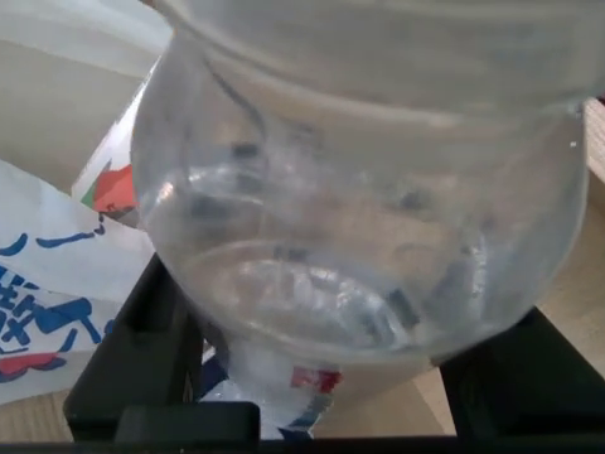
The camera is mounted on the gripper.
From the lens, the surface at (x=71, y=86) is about 0.24 m away.
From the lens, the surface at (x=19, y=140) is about 0.23 m away.
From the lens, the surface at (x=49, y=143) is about 0.24 m away.
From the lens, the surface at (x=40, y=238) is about 0.12 m away.
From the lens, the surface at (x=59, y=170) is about 0.25 m away.
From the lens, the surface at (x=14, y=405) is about 0.16 m away.
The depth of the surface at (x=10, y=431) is 0.15 m.
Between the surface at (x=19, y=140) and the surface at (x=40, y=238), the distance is 0.16 m.
